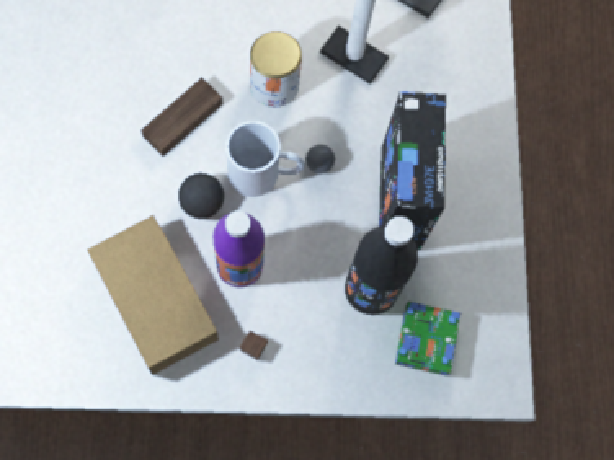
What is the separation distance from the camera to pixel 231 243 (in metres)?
1.334

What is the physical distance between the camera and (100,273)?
4.685ft

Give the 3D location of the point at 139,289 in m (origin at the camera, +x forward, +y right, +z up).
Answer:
(1.425, -0.227, -0.081)

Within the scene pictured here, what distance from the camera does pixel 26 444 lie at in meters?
2.081

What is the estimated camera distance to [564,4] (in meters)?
2.411

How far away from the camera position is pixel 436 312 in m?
1.475

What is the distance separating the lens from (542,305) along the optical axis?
2.215m

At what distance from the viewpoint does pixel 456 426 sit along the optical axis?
2137 millimetres

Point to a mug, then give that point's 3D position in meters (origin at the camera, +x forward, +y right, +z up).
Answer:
(257, 154), at (1.552, -0.073, 0.111)

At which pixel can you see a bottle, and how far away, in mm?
[239,248], 1339 mm

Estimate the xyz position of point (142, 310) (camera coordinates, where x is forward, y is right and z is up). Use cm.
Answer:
(141.7, -22.1, -10.9)

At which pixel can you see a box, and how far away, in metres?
[152,294], 1.424 metres

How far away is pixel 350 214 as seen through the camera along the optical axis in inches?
60.51

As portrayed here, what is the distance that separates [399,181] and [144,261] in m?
0.365

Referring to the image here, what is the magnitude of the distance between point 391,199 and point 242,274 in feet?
0.728

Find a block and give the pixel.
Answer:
(182, 116)
